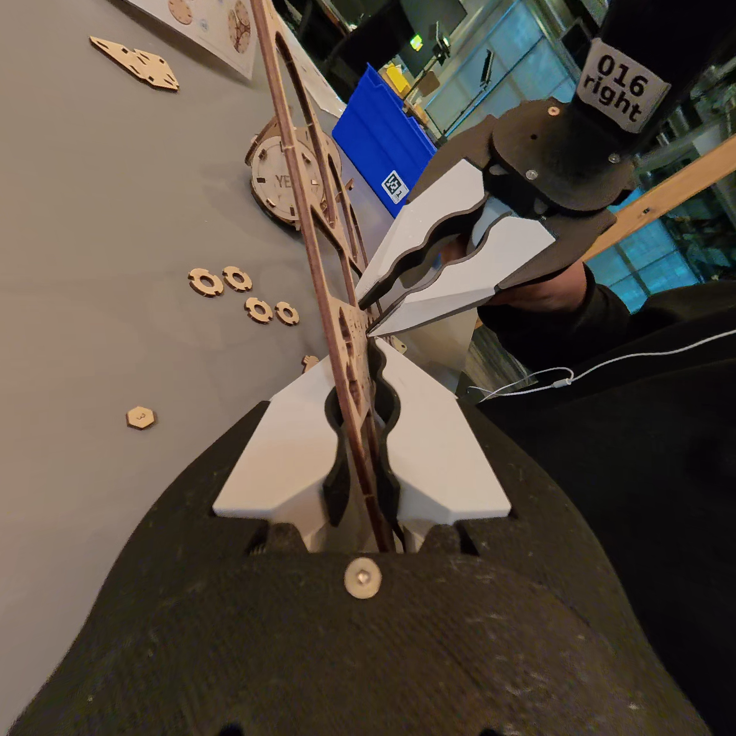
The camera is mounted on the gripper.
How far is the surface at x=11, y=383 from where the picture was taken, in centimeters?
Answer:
The camera is 9.6cm from the surface at x=11, y=383.
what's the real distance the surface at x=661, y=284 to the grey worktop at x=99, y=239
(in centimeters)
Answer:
672.6cm
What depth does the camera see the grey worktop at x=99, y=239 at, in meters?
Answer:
That's 0.139m.
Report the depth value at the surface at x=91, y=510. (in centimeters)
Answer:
It's about 9.5cm away.
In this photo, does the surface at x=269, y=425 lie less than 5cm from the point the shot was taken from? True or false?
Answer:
false
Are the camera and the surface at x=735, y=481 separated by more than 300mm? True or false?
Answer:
false
